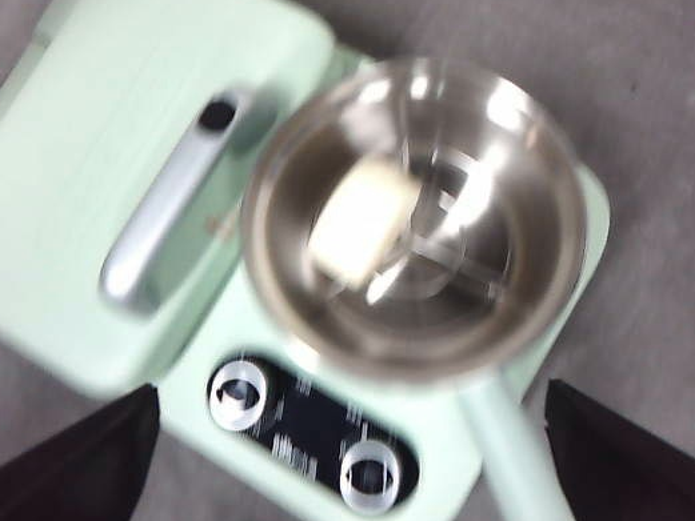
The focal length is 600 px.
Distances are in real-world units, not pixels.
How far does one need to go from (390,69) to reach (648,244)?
8.60 inches

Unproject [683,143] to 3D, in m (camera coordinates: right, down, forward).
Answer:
(0.219, -0.077, 0.393)

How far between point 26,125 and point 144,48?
0.084m

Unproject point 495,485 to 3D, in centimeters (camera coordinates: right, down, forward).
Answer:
(6.8, 10.3, 27.5)

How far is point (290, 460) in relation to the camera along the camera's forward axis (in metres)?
0.343

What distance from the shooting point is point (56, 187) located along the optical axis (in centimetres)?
34.8

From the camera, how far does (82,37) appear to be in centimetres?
36.0

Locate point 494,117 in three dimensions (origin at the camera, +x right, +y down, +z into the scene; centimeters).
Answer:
(6.6, -6.4, 26.8)

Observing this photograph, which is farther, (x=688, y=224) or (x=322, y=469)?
(x=688, y=224)

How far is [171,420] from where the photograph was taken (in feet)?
1.171

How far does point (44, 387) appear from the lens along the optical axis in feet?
1.401

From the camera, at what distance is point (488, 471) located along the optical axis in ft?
0.910

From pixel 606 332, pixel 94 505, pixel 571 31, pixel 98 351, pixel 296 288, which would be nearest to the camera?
pixel 94 505

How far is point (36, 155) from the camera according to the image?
35.3cm

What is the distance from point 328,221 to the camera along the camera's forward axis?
0.290 metres

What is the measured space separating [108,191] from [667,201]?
345 millimetres

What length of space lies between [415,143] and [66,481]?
0.258 meters

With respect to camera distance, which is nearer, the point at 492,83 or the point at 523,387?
the point at 492,83

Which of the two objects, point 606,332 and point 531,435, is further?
point 606,332

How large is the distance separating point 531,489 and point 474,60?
0.286 m

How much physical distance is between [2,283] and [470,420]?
10.61 inches

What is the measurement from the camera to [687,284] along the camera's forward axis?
1.249ft

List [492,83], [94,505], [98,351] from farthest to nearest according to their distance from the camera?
1. [98,351]
2. [492,83]
3. [94,505]
